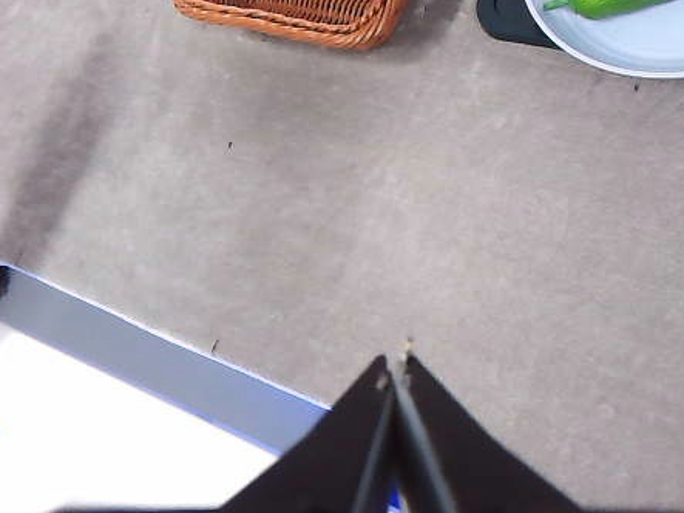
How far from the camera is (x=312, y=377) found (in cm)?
46.0

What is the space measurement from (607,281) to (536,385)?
0.073m

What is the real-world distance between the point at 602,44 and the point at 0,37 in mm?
583

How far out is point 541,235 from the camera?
418 mm

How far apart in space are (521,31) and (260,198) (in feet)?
0.720

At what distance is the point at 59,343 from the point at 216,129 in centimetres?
21.3

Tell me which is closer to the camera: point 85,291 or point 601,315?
point 601,315

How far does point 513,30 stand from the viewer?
0.460 meters

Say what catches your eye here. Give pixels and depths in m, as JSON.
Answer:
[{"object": "plate", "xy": [615, 42], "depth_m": 0.423}]

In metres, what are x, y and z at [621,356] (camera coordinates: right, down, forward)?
(0.155, 0.056, 0.379)

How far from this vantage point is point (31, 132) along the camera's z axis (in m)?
0.652

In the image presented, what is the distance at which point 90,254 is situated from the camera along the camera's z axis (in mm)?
577

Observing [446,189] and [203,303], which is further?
[203,303]

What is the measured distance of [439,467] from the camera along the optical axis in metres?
0.088

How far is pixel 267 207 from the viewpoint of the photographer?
0.514m

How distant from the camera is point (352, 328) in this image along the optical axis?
45.8cm

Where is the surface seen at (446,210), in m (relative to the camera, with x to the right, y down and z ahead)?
(0.069, -0.030, 0.451)

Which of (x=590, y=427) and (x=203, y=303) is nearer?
(x=590, y=427)
